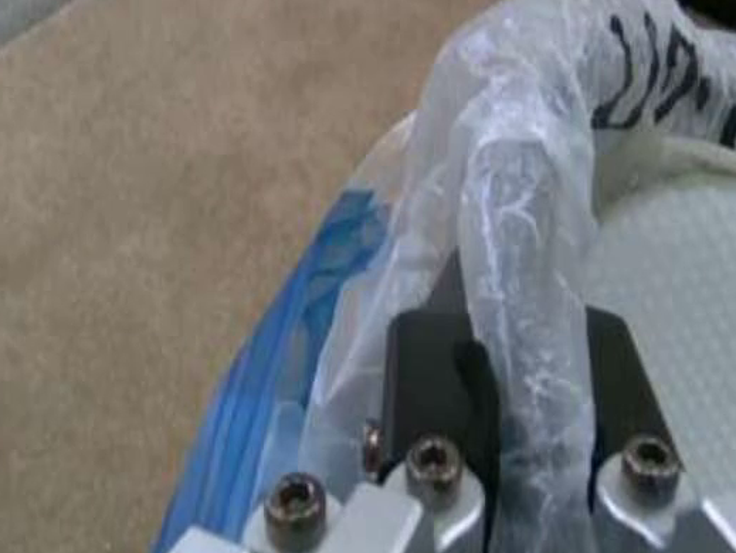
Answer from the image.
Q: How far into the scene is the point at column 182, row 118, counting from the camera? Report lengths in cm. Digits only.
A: 72.6
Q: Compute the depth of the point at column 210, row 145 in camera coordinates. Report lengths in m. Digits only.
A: 0.705
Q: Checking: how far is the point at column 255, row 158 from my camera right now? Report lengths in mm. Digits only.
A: 707
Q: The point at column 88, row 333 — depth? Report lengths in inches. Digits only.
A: 21.0
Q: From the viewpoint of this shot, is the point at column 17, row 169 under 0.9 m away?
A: yes
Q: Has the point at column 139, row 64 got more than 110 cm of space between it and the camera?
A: no
